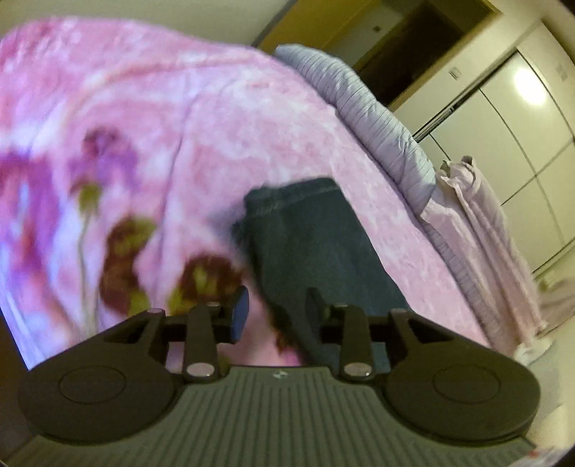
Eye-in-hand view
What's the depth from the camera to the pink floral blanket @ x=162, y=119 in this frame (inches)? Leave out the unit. 8.2
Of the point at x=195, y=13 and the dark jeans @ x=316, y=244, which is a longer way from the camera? point at x=195, y=13
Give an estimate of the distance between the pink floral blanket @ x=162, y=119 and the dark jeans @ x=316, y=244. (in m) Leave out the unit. 0.181
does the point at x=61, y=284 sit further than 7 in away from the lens No.
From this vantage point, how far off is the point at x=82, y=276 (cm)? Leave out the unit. 10.9
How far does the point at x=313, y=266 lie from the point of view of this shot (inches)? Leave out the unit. 8.8
